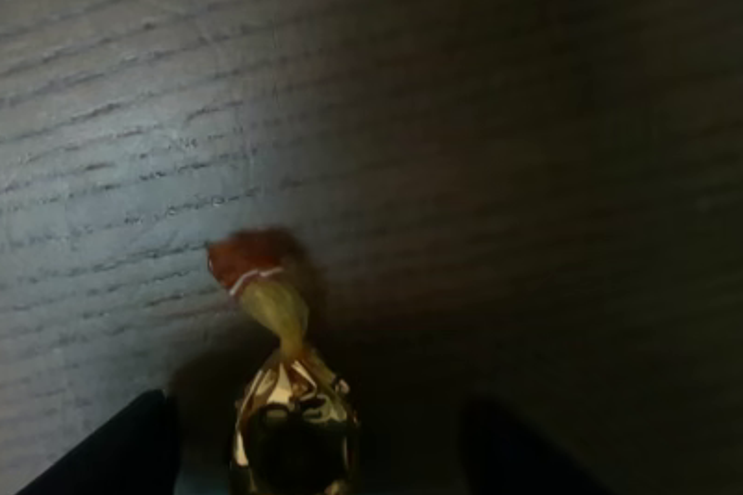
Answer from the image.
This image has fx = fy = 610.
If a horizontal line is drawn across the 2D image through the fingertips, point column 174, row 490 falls below it.
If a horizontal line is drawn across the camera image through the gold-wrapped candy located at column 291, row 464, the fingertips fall above it.
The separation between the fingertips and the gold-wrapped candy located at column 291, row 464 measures 15 mm.
